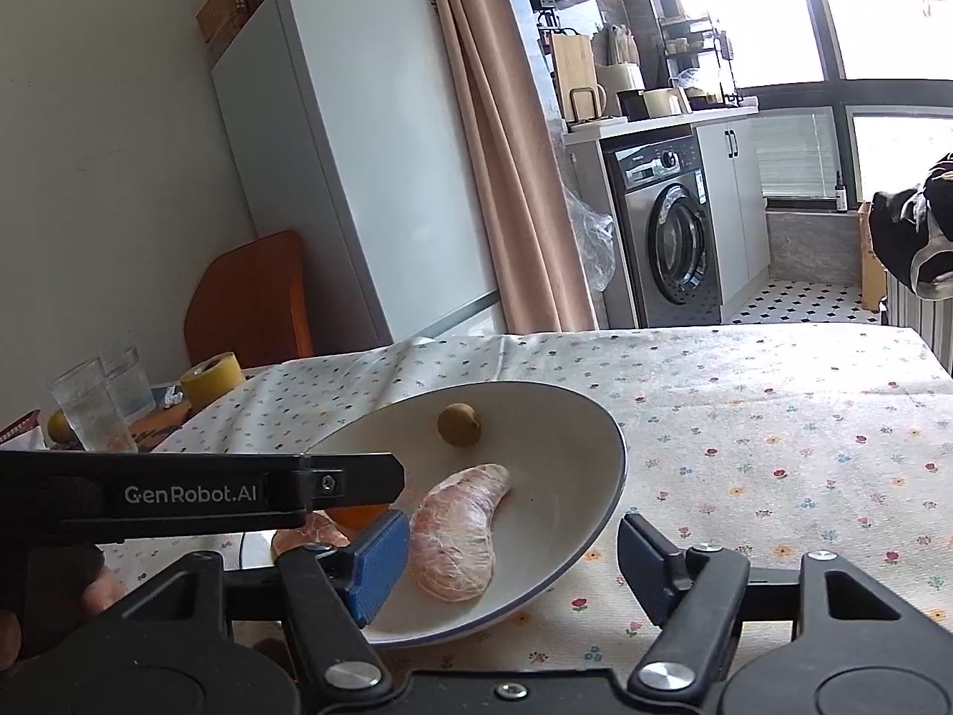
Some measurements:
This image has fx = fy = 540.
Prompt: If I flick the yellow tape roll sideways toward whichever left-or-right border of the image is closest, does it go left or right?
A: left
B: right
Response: A

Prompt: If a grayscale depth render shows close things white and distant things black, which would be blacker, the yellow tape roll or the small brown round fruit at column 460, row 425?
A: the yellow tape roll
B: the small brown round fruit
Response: A

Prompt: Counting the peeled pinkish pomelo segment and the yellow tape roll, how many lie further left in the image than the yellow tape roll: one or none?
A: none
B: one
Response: A

